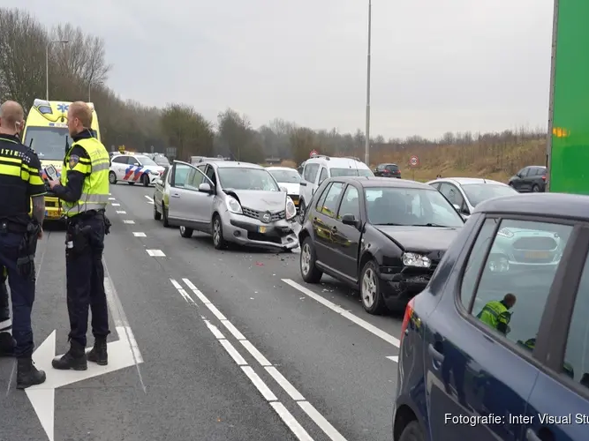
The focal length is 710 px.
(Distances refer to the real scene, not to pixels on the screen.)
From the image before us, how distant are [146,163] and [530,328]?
41.5 metres

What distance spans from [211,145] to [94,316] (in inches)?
2553

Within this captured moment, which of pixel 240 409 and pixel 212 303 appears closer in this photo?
pixel 240 409

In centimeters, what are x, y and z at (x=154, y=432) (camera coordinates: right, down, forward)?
(-91, 139, 463)

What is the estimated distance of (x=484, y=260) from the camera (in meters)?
3.03

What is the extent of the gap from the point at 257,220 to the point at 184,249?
1782 mm

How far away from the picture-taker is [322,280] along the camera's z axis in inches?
445

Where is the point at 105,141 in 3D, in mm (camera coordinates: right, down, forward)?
(-19589, -8194, 73550)

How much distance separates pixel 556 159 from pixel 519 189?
3138 cm

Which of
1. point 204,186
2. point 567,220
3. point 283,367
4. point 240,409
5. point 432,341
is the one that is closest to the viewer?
point 567,220

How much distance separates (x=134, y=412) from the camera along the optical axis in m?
5.00

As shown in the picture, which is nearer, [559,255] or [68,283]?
[559,255]

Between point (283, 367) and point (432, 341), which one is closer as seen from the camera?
point (432, 341)

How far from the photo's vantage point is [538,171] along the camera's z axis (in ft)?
123

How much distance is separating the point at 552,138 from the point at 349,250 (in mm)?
2936

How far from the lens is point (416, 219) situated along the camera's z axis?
9368 mm

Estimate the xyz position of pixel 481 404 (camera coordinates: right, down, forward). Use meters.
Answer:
(0.65, 0.64, 2.47)

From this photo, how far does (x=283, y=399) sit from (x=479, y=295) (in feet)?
8.93

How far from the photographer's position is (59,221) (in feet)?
56.9

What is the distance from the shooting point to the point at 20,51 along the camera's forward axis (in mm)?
57174

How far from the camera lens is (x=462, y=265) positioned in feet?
10.4

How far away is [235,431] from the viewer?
4648mm

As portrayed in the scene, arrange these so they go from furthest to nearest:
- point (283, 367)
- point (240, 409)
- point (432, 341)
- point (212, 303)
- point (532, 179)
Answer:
point (532, 179) > point (212, 303) > point (283, 367) > point (240, 409) > point (432, 341)
